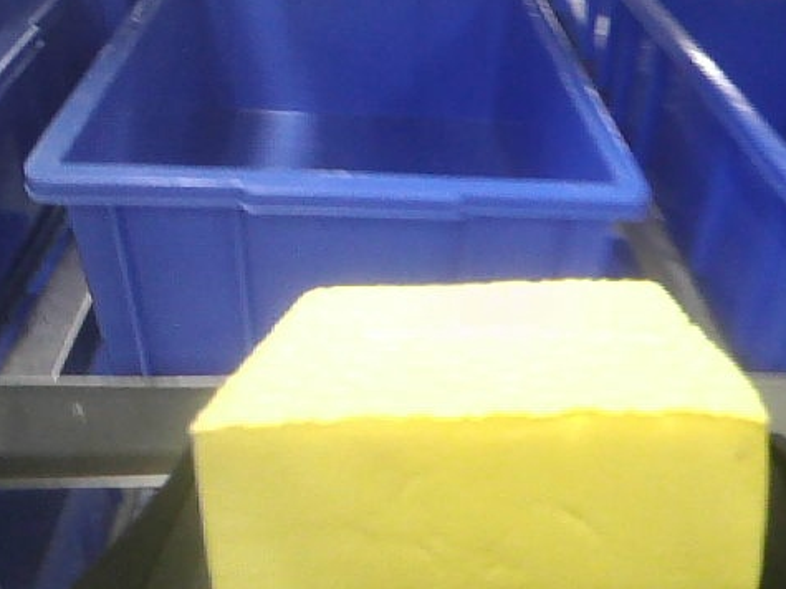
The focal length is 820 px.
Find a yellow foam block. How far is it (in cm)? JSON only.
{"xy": [482, 465], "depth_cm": 7.7}
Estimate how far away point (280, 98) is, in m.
0.895
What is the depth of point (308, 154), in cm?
80.9
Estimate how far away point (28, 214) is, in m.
0.670
